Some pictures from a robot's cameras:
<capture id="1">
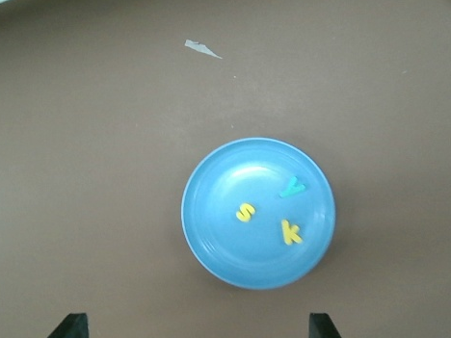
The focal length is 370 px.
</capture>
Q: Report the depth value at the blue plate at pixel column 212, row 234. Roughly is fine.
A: 500 mm
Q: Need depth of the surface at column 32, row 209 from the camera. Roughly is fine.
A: 535 mm
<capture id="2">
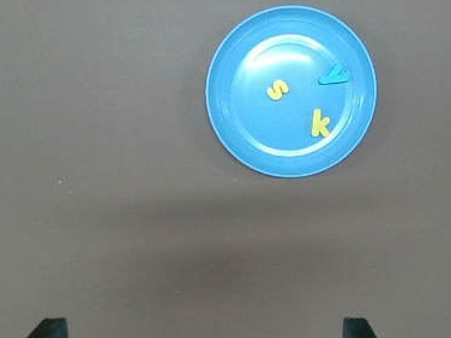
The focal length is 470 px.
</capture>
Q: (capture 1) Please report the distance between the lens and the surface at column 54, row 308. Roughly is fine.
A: 538 mm
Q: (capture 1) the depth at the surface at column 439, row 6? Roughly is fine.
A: 472 mm
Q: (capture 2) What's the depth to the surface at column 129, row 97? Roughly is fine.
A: 561 mm
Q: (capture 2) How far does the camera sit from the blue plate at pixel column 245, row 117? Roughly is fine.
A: 553 mm
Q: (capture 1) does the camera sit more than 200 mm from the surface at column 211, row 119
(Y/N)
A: Y
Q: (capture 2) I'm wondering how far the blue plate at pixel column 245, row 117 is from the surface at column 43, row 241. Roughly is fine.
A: 297 mm
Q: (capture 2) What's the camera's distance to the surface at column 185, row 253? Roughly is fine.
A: 589 mm
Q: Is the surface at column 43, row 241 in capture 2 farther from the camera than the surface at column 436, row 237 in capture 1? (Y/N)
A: Y
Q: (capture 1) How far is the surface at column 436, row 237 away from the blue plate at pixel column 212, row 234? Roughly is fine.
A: 293 mm
